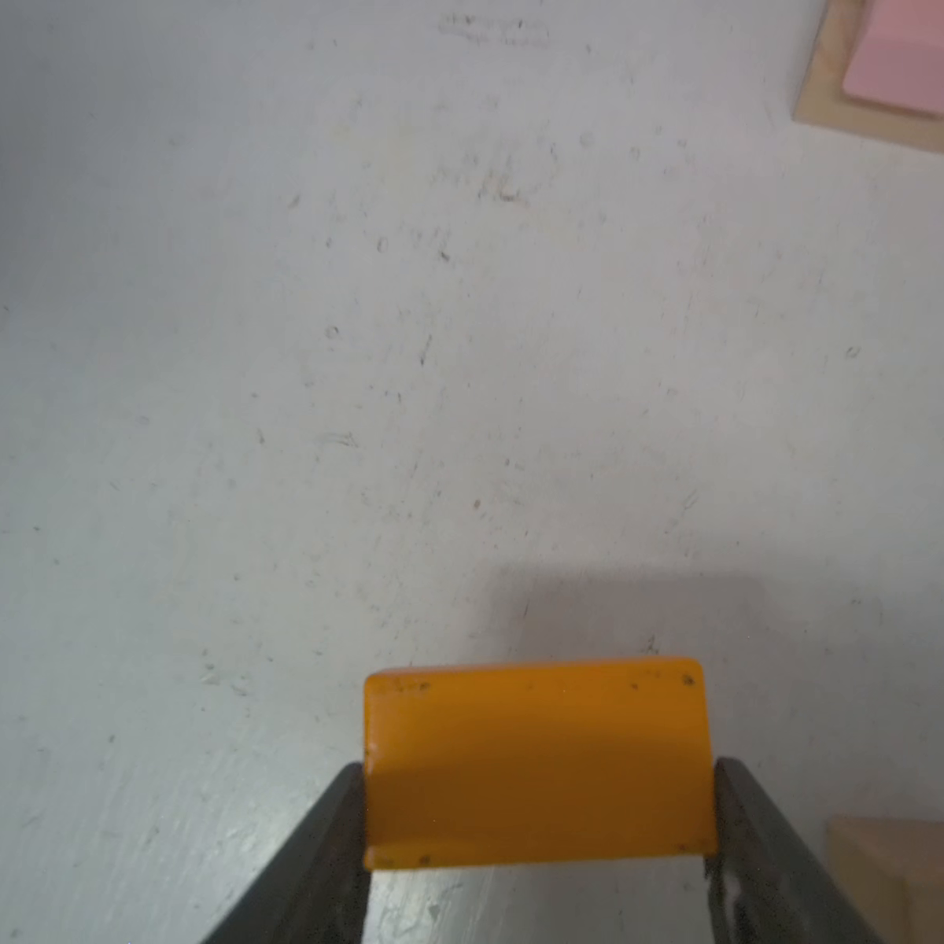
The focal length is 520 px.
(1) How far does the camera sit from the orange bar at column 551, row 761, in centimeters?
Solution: 8.5
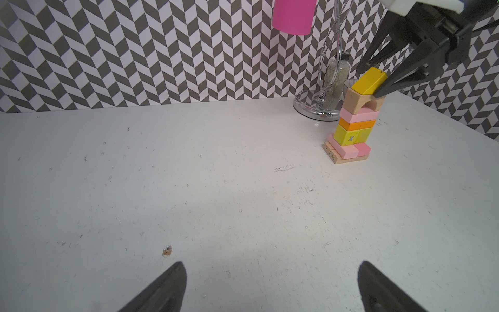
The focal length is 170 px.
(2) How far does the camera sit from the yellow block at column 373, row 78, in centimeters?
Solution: 27.5
